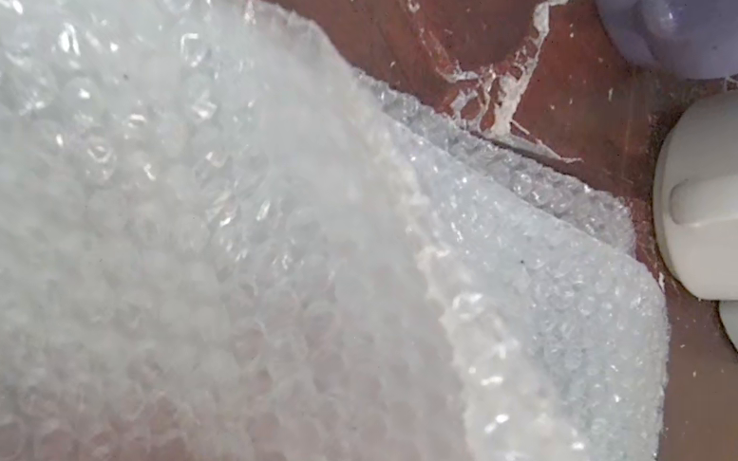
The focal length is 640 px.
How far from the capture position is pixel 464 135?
239mm

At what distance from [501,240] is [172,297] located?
125mm

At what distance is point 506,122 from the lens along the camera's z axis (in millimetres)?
260

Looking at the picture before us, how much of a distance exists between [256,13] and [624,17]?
171 mm

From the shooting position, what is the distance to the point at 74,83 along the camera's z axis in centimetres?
13.4

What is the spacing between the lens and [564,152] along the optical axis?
0.29m

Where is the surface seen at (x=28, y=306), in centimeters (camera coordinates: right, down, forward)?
(-7.1, 1.4, 12.3)

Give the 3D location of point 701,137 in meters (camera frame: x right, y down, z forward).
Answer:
(0.125, -0.030, 0.320)

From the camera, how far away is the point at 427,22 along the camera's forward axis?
0.765ft

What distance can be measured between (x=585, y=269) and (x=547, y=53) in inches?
3.02

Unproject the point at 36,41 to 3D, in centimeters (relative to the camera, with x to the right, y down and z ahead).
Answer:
(-7.0, -3.9, 13.0)

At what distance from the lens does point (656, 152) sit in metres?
0.34

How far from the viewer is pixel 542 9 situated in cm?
28.0

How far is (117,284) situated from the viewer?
0.14 m

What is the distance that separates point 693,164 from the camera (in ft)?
1.03
